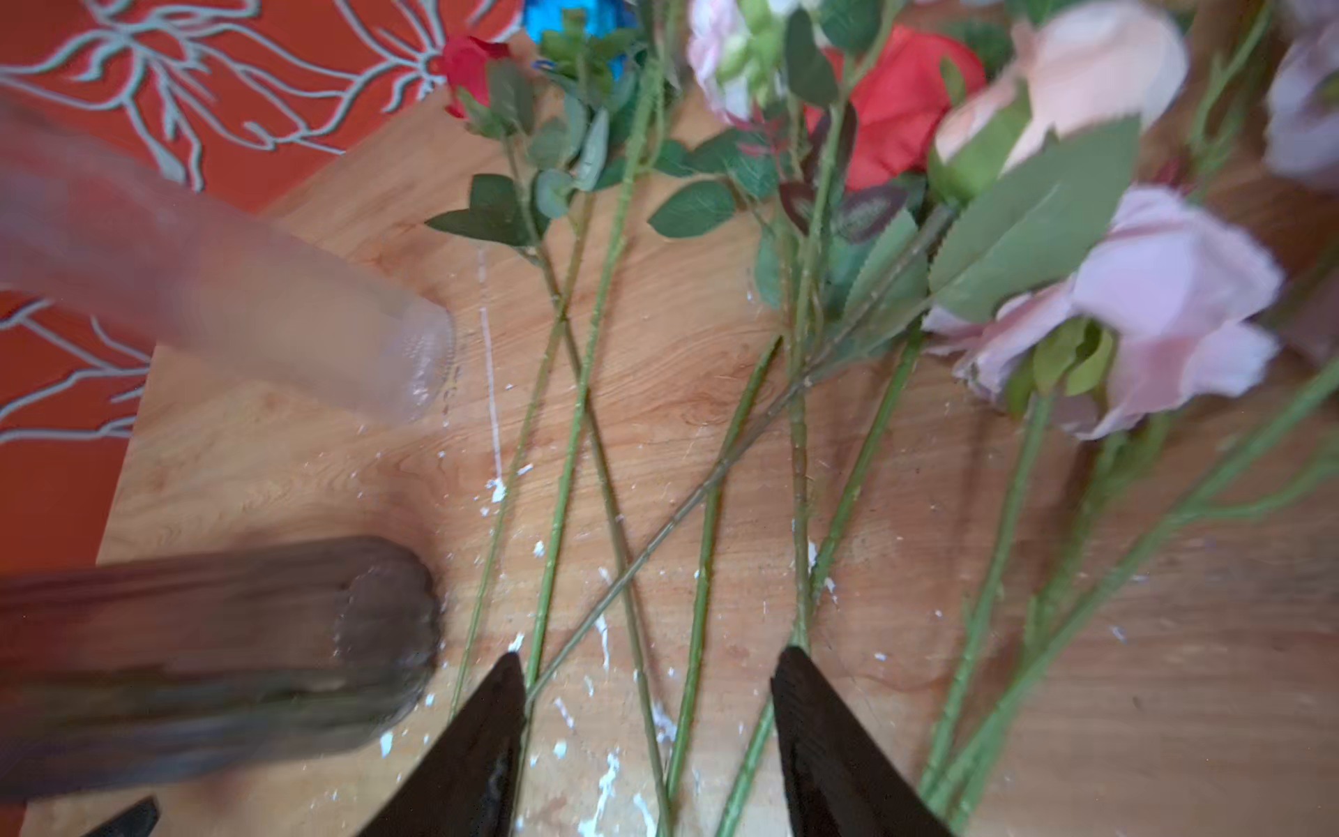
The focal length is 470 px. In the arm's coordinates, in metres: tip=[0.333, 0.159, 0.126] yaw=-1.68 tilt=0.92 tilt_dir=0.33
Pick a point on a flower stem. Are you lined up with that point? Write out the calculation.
Flower stem: at (978, 626)
Spot straight below the gripper: (783, 624)
Offset right in the picture ≈ 0.065 m
Offset up in the picture ≈ 0.002 m
Picture right, in the arm's axes = (cos(yaw), sin(yaw)) = (cos(-1.68), sin(-1.68)) = (-0.109, -0.994)
Picture up, in the arm's axes = (-sin(yaw), cos(yaw)) = (0.994, -0.109)
Move = offset right · picture right + offset up · picture up = 0.065 · (-0.109, -0.994) + 0.002 · (0.994, -0.109) = (-0.005, -0.065) m
Target = tip + move = (0.333, 0.159) + (-0.005, -0.065) = (0.328, 0.094) m
Length of the move = √((-0.005)² + (-0.065)²) = 0.065 m
Lined up (within 0.02 m)? 0.065 ≥ 0.02, so no
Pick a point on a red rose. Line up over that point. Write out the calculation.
Red rose: at (899, 97)
Spot straight below the gripper: (783, 624)
Offset right in the picture ≈ 0.070 m
Offset up in the picture ≈ 0.175 m
Picture right, in the arm's axes = (cos(yaw), sin(yaw)) = (cos(-1.68), sin(-1.68)) = (-0.109, -0.994)
Picture up, in the arm's axes = (-sin(yaw), cos(yaw)) = (0.994, -0.109)
Move = offset right · picture right + offset up · picture up = 0.070 · (-0.109, -0.994) + 0.175 · (0.994, -0.109) = (0.166, -0.089) m
Target = tip + move = (0.333, 0.159) + (0.166, -0.089) = (0.499, 0.070) m
Length of the move = √(0.166² + (-0.089)²) = 0.188 m
Lined up before the move (within 0.02 m)? 0.188 ≥ 0.02, so no
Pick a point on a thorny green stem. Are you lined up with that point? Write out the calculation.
Thorny green stem: at (1192, 507)
Spot straight below the gripper: (783, 624)
Offset right in the picture ≈ 0.127 m
Offset up in the picture ≈ 0.035 m
Picture right, in the arm's axes = (cos(yaw), sin(yaw)) = (cos(-1.68), sin(-1.68)) = (-0.109, -0.994)
Picture up, in the arm's axes = (-sin(yaw), cos(yaw)) = (0.994, -0.109)
Move = offset right · picture right + offset up · picture up = 0.127 · (-0.109, -0.994) + 0.035 · (0.994, -0.109) = (0.021, -0.130) m
Target = tip + move = (0.333, 0.159) + (0.021, -0.130) = (0.354, 0.029) m
Length of the move = √(0.021² + (-0.130)²) = 0.132 m
Lined up (within 0.02 m)? 0.132 ≥ 0.02, so no
